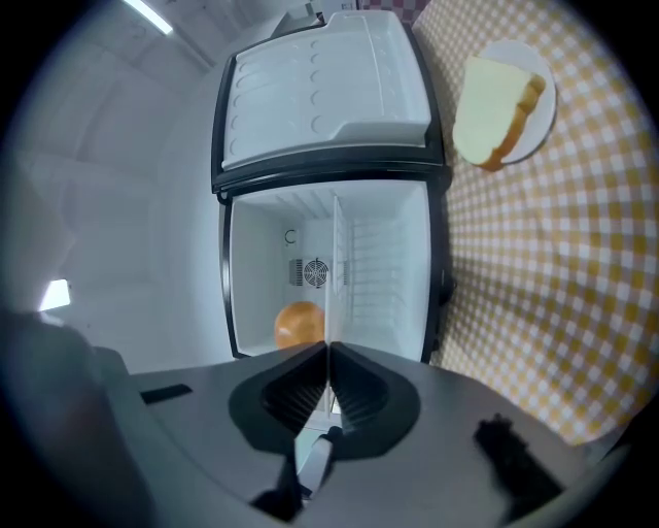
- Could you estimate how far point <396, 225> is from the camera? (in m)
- About 0.44 m.
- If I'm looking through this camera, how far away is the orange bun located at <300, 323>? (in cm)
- Approximately 14 cm.
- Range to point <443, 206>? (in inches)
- The camera is 10 in from point <443, 206>.
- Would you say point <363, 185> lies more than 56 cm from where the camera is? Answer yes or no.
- no
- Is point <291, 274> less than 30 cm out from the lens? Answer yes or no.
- no
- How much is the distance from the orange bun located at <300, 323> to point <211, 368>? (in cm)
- Around 9 cm.
